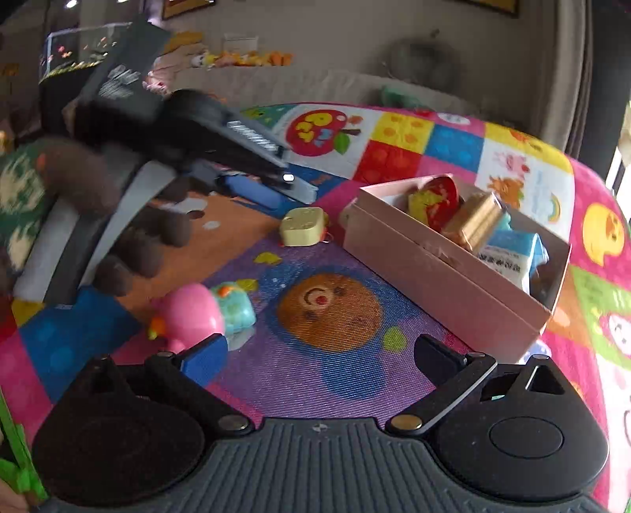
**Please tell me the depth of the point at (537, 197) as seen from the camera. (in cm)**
39.3 cm

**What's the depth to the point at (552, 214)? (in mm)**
381 mm

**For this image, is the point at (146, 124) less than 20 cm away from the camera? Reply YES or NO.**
YES

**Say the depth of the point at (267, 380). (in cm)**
17.3 cm

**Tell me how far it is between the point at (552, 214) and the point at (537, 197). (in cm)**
4.0 cm

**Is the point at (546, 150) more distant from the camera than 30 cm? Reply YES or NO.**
YES

